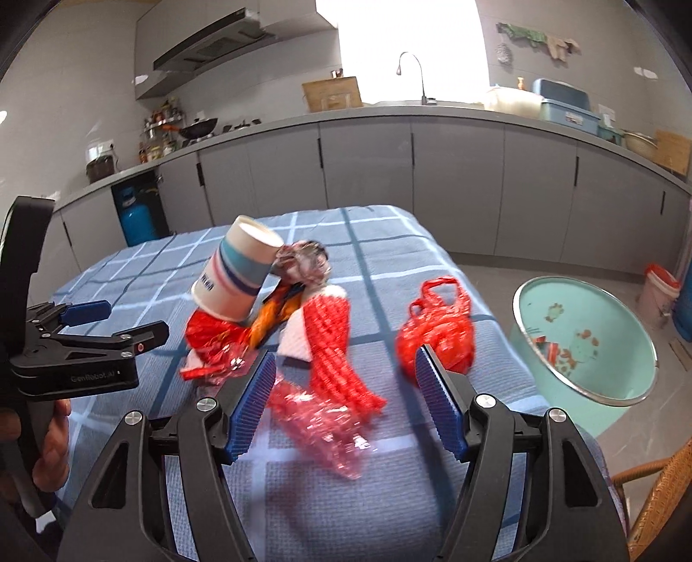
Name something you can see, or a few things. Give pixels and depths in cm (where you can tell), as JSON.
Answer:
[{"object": "knotted red plastic bag", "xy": [437, 333], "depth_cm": 16.5}, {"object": "crumpled clear wrapper", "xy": [305, 261]}, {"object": "white scrap", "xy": [296, 341], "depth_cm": 21.1}, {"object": "red foil wrapper", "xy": [207, 340], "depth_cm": 20.6}, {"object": "orange wrapper", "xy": [270, 322], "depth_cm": 24.6}, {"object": "red mesh net", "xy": [333, 346]}]

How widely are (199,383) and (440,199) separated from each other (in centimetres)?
118.7

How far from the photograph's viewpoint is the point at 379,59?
1.22 meters

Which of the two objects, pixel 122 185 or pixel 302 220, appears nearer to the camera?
pixel 302 220

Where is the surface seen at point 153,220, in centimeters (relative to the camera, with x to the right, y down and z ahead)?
(-141.9, -47.1, 159.6)

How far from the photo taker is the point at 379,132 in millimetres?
1033

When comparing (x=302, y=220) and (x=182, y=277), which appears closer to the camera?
(x=182, y=277)

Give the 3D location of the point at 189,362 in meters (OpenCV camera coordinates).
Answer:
(-0.132, 0.068, 0.196)

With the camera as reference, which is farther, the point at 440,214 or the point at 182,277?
the point at 440,214

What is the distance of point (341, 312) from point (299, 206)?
1.24m

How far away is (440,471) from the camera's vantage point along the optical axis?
0.12 metres

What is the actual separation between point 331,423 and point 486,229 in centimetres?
125.8

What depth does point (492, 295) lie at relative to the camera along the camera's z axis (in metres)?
1.05

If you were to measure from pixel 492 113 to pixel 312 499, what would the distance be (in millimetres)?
1273

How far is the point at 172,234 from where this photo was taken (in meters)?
1.70

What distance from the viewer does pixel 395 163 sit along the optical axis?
3.594ft

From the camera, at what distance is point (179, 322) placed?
272 millimetres

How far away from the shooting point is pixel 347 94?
4.274 feet
